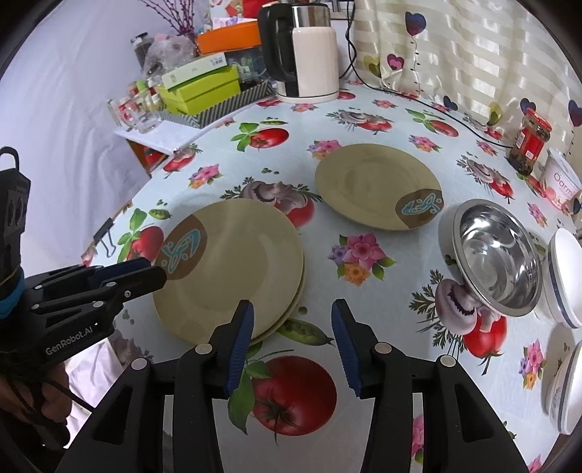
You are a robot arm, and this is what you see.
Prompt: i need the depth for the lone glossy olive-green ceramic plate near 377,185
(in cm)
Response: Approximately 23.8cm.

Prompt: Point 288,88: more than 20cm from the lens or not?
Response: yes

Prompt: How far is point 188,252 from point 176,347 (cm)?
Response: Around 9.5cm, point to point.

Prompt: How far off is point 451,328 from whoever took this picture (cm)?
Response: Point 451,328 sits about 14.9cm away.

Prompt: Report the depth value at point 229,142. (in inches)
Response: Maybe 13.6in.

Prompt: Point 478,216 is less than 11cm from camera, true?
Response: no

